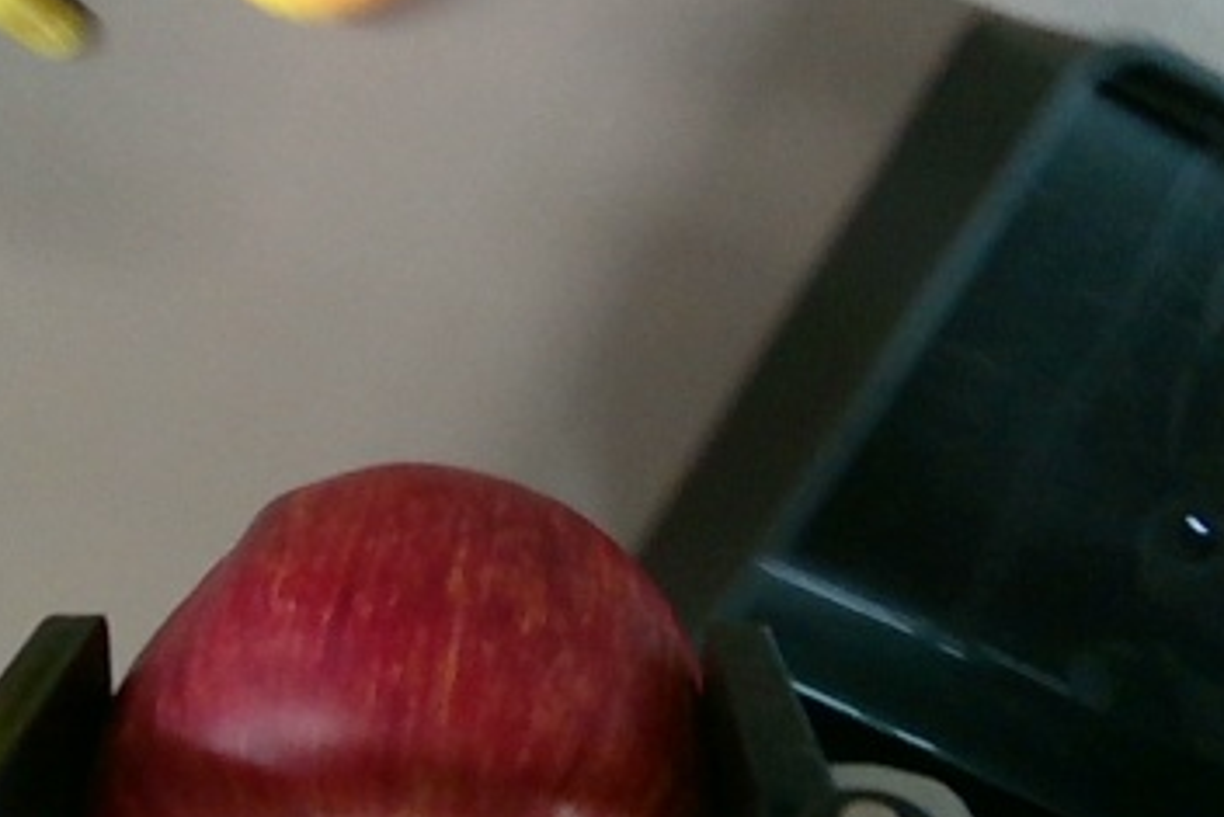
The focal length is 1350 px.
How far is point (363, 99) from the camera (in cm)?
39.6
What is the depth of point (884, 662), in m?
0.442
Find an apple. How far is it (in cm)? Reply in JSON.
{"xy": [401, 801], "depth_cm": 12.5}
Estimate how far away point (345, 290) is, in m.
0.414
